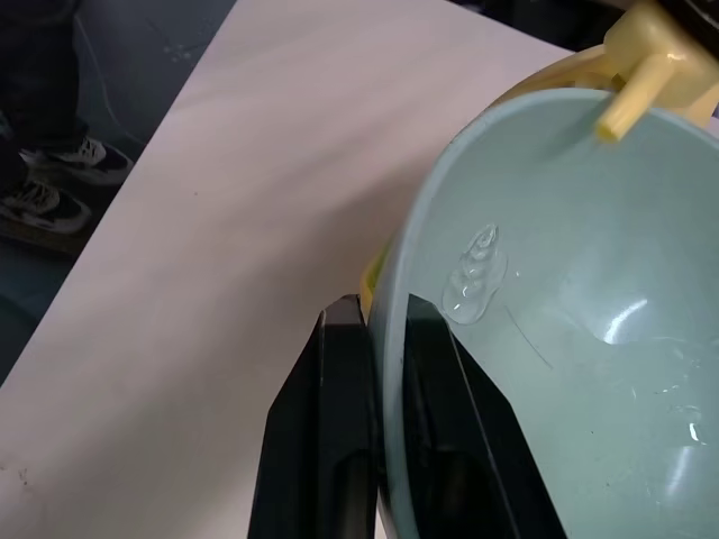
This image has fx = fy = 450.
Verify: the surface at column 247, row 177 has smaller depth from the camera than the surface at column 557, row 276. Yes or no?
no
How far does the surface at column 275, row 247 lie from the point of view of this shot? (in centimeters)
27.9
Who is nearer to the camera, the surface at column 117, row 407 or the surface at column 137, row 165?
surface at column 117, row 407
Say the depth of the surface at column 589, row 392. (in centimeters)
13.8
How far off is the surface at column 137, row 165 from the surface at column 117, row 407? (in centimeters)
14.9
